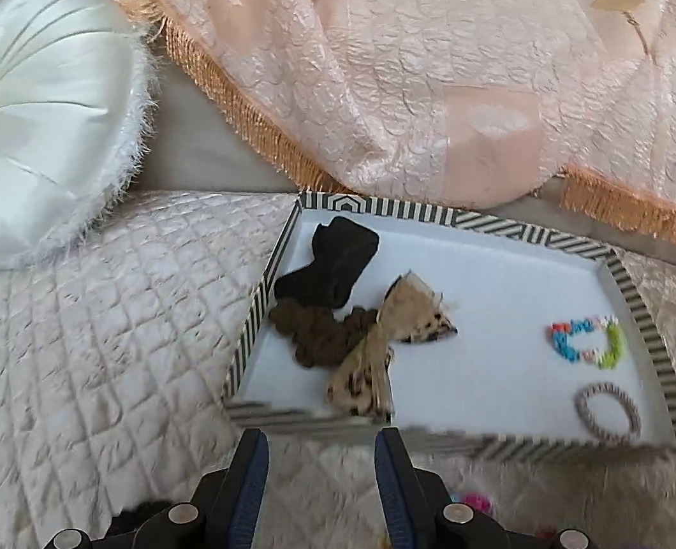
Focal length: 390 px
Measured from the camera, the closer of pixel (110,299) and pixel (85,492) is pixel (85,492).
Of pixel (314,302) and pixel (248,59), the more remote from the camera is pixel (248,59).
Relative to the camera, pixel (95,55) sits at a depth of 29.7 centimetres.
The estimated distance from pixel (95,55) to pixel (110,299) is 25.3 centimetres.
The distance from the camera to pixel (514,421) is 23.0 centimetres.
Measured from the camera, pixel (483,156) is 37.4 centimetres away.
